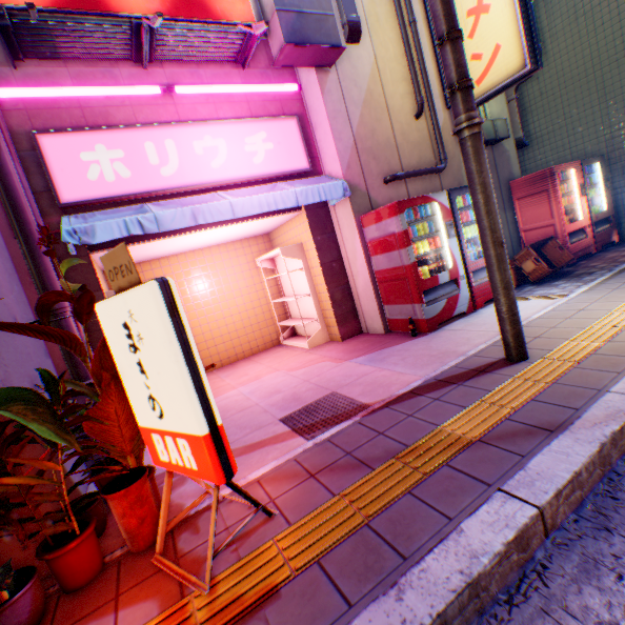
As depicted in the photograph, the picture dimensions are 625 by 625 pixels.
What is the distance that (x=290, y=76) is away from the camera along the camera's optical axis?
5.81m

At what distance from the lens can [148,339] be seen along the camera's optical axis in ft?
6.18

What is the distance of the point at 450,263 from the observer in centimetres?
554

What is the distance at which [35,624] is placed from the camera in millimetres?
1901

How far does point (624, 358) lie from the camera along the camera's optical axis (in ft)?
9.74

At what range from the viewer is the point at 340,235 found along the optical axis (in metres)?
6.23

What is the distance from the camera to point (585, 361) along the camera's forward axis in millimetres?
3103

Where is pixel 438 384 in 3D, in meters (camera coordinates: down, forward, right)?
(0.74, 3.48, 1.29)

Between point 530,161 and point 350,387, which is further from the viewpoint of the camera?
point 530,161

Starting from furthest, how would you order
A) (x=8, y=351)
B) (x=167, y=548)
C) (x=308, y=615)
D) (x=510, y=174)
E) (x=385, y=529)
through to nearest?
(x=510, y=174) > (x=8, y=351) > (x=167, y=548) > (x=385, y=529) > (x=308, y=615)

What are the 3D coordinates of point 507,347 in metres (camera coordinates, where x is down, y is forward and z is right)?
(0.36, 3.50, 2.02)

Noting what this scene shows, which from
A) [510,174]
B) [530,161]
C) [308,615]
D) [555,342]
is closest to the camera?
[308,615]

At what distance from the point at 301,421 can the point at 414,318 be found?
2738 millimetres

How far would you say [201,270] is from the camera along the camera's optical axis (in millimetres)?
6973

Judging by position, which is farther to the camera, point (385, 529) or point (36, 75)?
point (36, 75)

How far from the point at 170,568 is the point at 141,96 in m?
5.56

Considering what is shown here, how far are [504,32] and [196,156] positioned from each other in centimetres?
538

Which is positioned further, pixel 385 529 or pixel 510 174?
pixel 510 174

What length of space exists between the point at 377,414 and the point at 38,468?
9.07 ft

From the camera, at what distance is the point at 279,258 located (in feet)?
24.2

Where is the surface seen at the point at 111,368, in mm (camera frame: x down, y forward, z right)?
(421, 2510, -1509)

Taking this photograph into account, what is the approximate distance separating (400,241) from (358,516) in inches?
157

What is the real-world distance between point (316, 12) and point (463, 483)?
6201 mm
